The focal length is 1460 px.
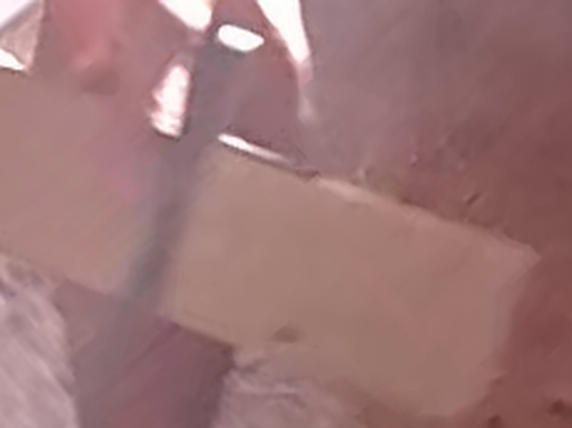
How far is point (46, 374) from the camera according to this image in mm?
1110

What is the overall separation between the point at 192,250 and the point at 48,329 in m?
0.663

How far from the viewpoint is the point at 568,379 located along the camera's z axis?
1148 mm

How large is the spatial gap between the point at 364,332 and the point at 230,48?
0.103m

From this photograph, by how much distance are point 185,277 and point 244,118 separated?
58 millimetres

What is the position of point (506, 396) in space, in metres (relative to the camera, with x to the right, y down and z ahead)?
(0.171, 0.142, 1.136)

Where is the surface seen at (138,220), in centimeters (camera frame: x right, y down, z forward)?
(-5.1, 0.2, 49.7)

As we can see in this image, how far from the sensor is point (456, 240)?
48.8 cm

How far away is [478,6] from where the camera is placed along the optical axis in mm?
1785

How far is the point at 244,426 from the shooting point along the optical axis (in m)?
1.089

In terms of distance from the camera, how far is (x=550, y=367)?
116.3 centimetres

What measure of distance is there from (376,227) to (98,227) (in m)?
0.095

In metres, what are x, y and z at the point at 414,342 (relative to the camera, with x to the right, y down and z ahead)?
(0.042, 0.042, 0.478)

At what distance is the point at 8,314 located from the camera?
1130mm

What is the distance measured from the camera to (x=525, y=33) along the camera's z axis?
1742 mm

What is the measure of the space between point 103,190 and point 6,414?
1.983 ft

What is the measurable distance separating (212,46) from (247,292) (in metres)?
0.083

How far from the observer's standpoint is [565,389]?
1.139 meters
